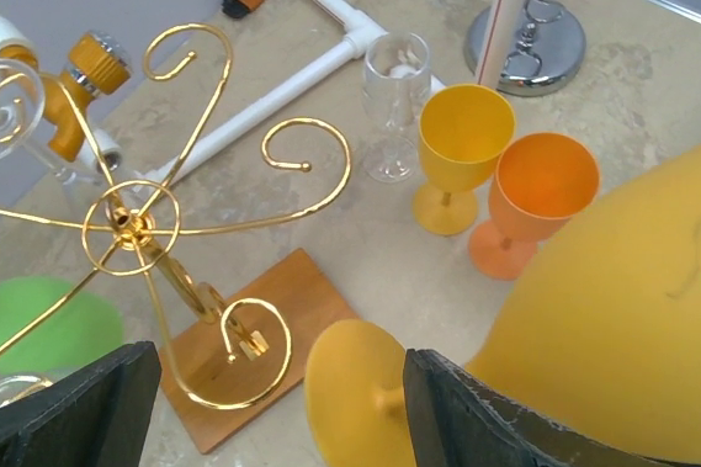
(1) Which side of the photo is the yellow cup not on, right or left?
Solution: left
(2) If a hand at the photo's centre retreats from the yellow cup, does it go left or right?
Solution: left
